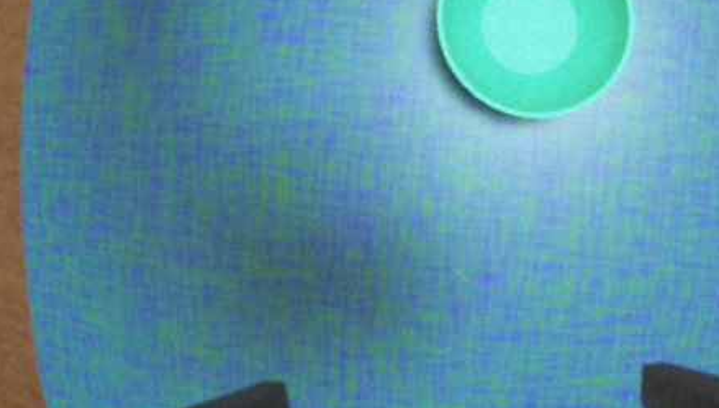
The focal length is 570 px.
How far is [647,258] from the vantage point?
38.3 cm

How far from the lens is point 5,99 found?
53.29 inches

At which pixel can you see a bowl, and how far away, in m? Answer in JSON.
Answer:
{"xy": [536, 20], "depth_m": 0.364}

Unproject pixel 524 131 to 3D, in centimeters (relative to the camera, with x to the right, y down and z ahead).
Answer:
(11.4, -5.0, 38.2)

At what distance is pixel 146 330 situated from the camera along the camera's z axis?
0.45m

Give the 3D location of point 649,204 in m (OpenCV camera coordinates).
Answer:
(0.208, 0.003, 0.377)

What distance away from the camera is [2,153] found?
1.38 meters

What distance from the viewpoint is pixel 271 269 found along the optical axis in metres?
0.43

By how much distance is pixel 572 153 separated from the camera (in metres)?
0.38

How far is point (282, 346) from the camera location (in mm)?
437

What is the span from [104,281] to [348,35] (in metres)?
0.28

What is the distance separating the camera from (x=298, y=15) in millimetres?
393

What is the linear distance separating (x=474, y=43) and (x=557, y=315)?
0.21 m
